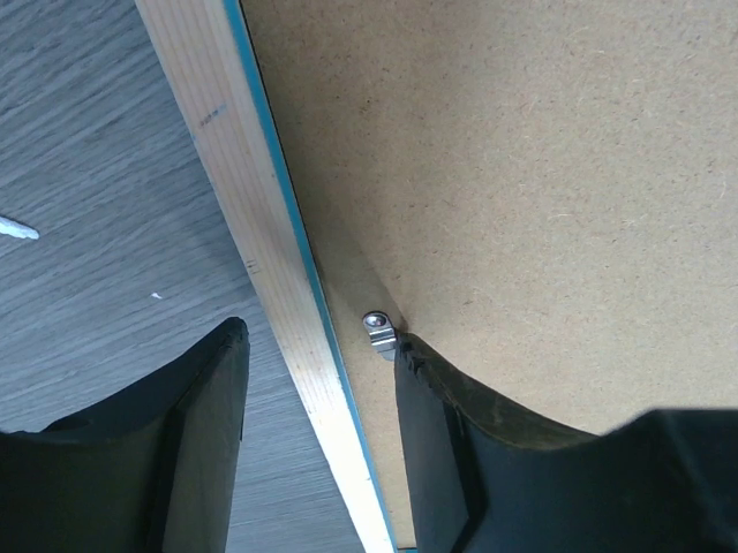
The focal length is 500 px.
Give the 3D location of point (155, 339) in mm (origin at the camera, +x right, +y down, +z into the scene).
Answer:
(-74, 22, 167)

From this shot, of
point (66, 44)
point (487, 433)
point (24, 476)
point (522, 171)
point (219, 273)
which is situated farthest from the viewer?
point (219, 273)

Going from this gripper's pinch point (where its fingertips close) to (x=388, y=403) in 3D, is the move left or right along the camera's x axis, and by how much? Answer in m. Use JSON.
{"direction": "right", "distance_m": 0.021}

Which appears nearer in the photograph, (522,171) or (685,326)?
(522,171)

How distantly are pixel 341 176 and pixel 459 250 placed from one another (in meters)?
0.040

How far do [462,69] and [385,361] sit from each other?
10.2 cm

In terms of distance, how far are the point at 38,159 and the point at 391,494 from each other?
211 millimetres

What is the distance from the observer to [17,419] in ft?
0.657

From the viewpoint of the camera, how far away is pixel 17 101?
0.107 meters

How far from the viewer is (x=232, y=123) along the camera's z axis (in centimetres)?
10.2

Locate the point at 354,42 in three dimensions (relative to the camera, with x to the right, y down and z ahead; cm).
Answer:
(-0.3, -4.7, 10.0)

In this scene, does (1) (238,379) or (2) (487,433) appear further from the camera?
(1) (238,379)

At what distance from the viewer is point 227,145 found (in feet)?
0.344

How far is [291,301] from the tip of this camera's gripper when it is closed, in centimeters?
1.7

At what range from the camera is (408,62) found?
0.103m

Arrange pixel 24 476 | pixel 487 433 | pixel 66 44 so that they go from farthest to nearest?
pixel 66 44
pixel 487 433
pixel 24 476

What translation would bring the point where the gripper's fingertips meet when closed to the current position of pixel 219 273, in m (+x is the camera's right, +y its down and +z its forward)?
(-0.030, -0.020, -0.002)

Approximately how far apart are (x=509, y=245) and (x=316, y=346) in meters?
0.063

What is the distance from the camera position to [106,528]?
0.184 ft

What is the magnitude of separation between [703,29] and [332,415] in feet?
0.487

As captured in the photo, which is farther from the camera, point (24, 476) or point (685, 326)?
point (685, 326)

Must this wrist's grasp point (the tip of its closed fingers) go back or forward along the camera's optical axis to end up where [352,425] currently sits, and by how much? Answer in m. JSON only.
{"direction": "forward", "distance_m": 0.036}

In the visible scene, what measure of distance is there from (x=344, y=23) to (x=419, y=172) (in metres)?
0.038

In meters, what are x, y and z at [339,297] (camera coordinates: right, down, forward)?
(-0.009, 0.007, 0.152)

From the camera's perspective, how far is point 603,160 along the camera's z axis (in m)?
0.120

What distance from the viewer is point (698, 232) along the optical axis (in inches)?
5.22

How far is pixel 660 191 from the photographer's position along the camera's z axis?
0.126 m
